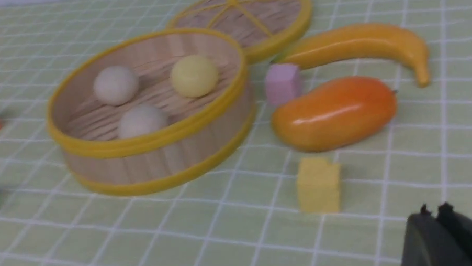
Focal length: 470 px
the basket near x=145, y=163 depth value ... 45.8 centimetres
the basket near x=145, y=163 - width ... 20.7 centimetres
